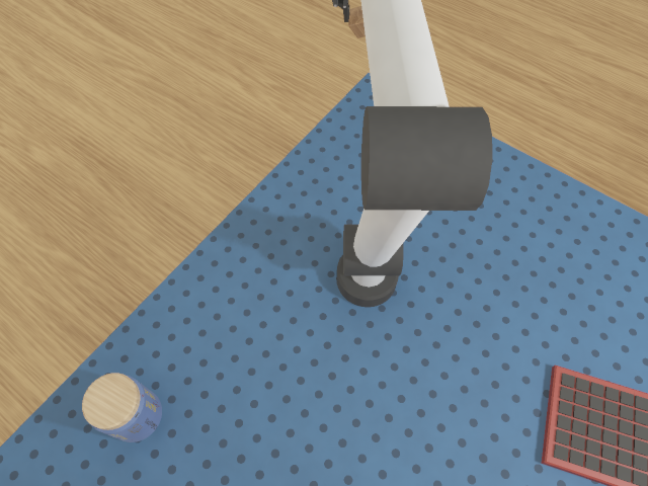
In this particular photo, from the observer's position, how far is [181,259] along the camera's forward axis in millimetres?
1798

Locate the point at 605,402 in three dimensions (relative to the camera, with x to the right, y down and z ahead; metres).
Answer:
(0.371, 0.210, 0.665)

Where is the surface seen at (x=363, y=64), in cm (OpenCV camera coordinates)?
(18.0, -80.6, 227.5)

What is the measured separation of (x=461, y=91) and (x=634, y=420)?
178.8 cm

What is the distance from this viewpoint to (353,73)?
7.373 feet

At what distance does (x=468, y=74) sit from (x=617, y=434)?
190.2 centimetres

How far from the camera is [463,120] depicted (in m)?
0.314

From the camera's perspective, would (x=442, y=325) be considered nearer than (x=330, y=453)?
No

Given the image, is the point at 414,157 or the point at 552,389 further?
the point at 552,389

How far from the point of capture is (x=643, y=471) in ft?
2.060

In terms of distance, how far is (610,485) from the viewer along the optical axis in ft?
2.052

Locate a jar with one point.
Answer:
[122, 407]

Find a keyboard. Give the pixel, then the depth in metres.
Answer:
(640, 436), 0.645 metres

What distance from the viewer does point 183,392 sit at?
685 mm

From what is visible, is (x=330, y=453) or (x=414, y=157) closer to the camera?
(x=414, y=157)

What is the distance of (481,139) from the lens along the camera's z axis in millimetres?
309

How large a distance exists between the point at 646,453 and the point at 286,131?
1.717 meters

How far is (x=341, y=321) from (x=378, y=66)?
16.96 inches

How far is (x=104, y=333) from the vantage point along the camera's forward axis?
5.464 feet
